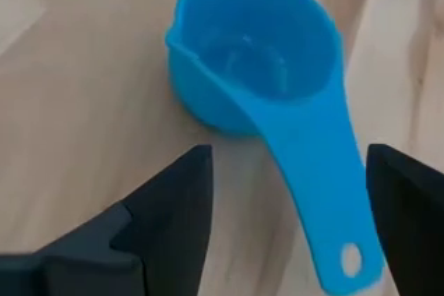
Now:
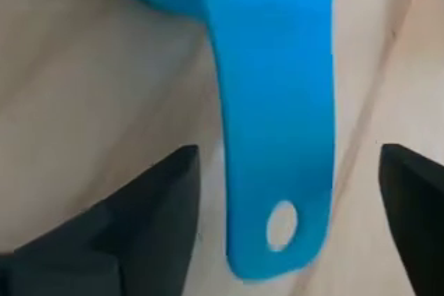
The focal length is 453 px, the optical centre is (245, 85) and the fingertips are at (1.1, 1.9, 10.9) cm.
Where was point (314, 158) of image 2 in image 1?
[360, 210]
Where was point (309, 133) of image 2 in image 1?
[351, 196]
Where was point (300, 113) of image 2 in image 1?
[341, 185]
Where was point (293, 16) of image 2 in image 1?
[321, 126]
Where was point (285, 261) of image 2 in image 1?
[360, 282]
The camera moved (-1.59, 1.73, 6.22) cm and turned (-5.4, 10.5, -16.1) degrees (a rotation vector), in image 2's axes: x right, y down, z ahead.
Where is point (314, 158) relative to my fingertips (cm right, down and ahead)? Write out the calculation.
In image 1: (360, 210)
Lens distortion: small
Corrected for the turn = (360, 210) rotated by (5.4, -10.5, 16.1) degrees = (243, 178)
Disparity in x = 243 - 314 = -71 px
Pixels from centre = 243 - 245 = -2 px
Depth = (focal length * move right - pixels from centre * move ahead) / disparity = (453 * (-1.59) - (-2) * 6.22) / (-71) = (-720.27 - (-12.44)) / (-71) = -707.83 / (-71) = 10.0 cm
Right of the camera = (x - centre x) * depth / focal length = (314 - 245) * 10.0 / 453 = 1.5 cm
Down from the camera = (y - centre y) * depth / focal length = (158 - 85) * 10.0 / 453 = 1.6 cm
Offset = (right, down, depth) - fingertips = (1.5, 1.6, 10.0) - (1.1, 1.9, 10.9) = (0.4, -0.3, -0.9) cm
If I closed now, would that point be between the fingertips? yes
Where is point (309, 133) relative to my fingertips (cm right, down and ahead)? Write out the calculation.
In image 1: (351, 196)
Lens distortion: small
Corrected for the turn = (351, 196) rotated by (5.4, -10.5, 16.1) degrees = (238, 163)
Disparity in x = 238 - 309 = -71 px
Pixels from centre = 238 - 245 = -7 px
Depth = (focal length * move right - pixels from centre * move ahead) / disparity = (453 * (-1.59) - (-7) * 6.22) / (-71) = (-720.27 - (-43.54)) / (-71) = -676.73 / (-71) = 9.5 cm
Right of the camera = (x - centre x) * depth / focal length = (309 - 245) * 9.5 / 453 = 1.3 cm
Down from the camera = (y - centre y) * depth / focal length = (133 - 85) * 9.5 / 453 = 1.0 cm
Offset = (right, down, depth) - fingertips = (1.3, 1.0, 9.5) - (1.1, 1.9, 10.9) = (0.2, -0.9, -1.4) cm
If I closed now, would that point be between the fingertips? maybe
